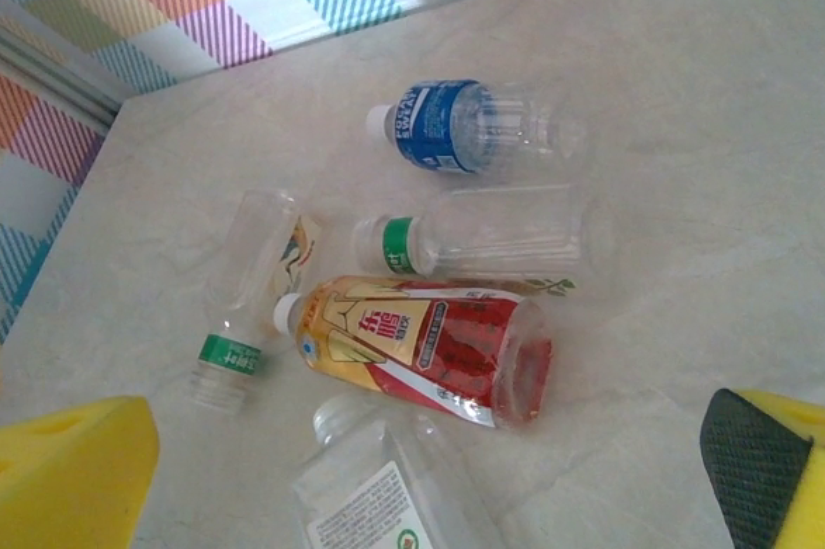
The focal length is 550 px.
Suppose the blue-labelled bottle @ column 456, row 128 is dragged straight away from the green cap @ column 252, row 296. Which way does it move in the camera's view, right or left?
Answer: Right.
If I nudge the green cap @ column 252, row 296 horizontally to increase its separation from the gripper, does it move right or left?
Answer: Left.
